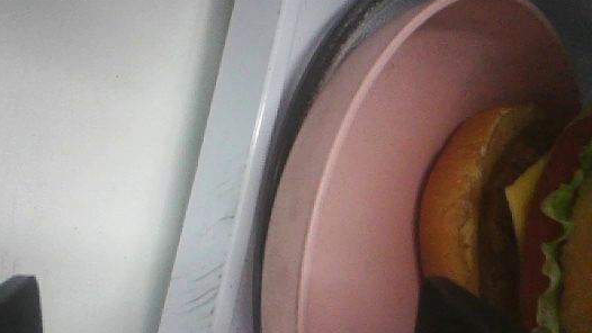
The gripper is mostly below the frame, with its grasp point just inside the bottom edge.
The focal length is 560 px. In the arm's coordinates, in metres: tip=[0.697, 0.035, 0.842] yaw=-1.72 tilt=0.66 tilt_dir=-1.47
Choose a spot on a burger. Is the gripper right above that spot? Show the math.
Burger: pixel (525, 223)
Spot straight below the gripper: (62, 213)
Error right in the image ≈ 0.125 m
Error up in the image ≈ -0.002 m
Image right, in the arm's axes = (cos(yaw), sin(yaw)) = (cos(-1.72), sin(-1.72)) = (-0.149, -0.989)
Image up, in the arm's axes = (-sin(yaw), cos(yaw)) = (0.989, -0.149)
Move = error right * image right + error up * image up = 0.125 * (-0.149, -0.989) + (-0.002) * (0.989, -0.149) = (-0.021, -0.123) m
New position = tip + move = (0.697, 0.035) + (-0.021, -0.123) = (0.676, -0.088) m
Length of the move = sqrt((-0.021)^2 + (-0.123)^2) = 0.125 m
Lined up (within 0.02 m)? 0.125 >= 0.02, so no
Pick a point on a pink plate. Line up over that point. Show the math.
Pink plate: pixel (366, 257)
Spot straight below the gripper: (62, 213)
Error right in the image ≈ 0.102 m
Error up in the image ≈ -0.023 m
Image right, in the arm's axes = (cos(yaw), sin(yaw)) = (cos(-1.72), sin(-1.72)) = (-0.149, -0.989)
Image up, in the arm's axes = (-sin(yaw), cos(yaw)) = (0.989, -0.149)
Move = error right * image right + error up * image up = 0.102 * (-0.149, -0.989) + (-0.023) * (0.989, -0.149) = (-0.038, -0.097) m
New position = tip + move = (0.697, 0.035) + (-0.038, -0.097) = (0.659, -0.062) m
Length of the move = sqrt((-0.038)^2 + (-0.097)^2) = 0.104 m
Lined up to begin with (within 0.02 m)? 0.104 >= 0.02, so no
